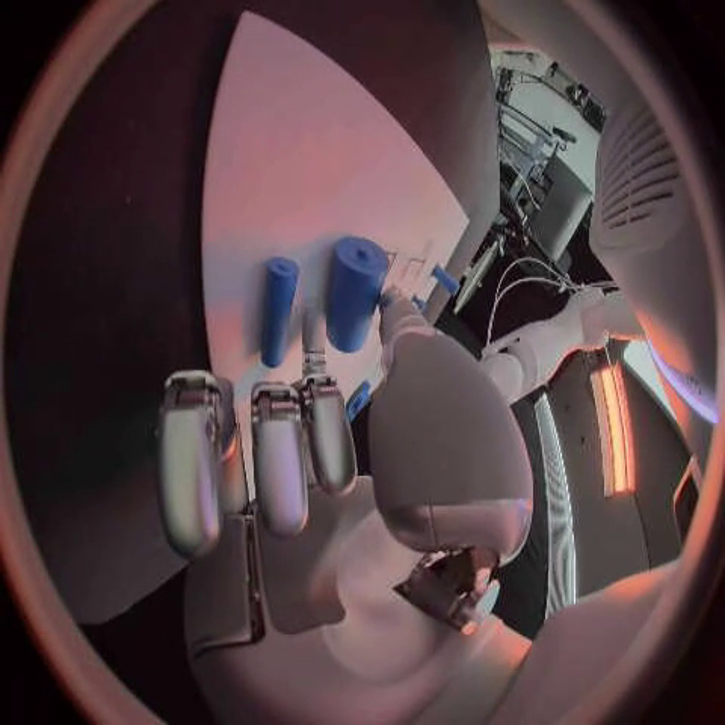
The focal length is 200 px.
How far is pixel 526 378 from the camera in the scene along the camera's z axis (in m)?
0.332

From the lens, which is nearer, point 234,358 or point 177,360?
point 177,360

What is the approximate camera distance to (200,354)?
87 millimetres

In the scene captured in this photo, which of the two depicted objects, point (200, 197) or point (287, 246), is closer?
point (200, 197)

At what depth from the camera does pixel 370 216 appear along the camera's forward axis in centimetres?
12.2

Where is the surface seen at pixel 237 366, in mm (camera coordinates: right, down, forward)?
(-72, 2, 109)

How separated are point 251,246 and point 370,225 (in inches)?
3.28

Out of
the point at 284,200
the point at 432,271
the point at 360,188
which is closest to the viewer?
the point at 284,200

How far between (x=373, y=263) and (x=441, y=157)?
0.119m

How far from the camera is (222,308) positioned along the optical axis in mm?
81

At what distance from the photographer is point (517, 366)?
0.331m

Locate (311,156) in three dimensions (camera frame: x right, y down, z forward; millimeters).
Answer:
(-20, -71, 70)

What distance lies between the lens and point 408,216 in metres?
0.155

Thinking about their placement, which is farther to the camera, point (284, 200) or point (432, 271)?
point (432, 271)

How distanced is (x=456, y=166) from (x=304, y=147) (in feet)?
0.612

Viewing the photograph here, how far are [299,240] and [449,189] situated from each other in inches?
7.35

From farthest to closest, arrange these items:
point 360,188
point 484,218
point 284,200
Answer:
point 484,218 > point 360,188 > point 284,200

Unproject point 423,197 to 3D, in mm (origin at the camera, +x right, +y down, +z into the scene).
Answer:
(58, -117, 154)

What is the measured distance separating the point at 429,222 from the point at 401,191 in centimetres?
8.1

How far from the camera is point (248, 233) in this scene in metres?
0.071

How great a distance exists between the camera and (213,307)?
0.077 metres

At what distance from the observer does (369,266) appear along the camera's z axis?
4.38 inches

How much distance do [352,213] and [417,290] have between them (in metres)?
0.196
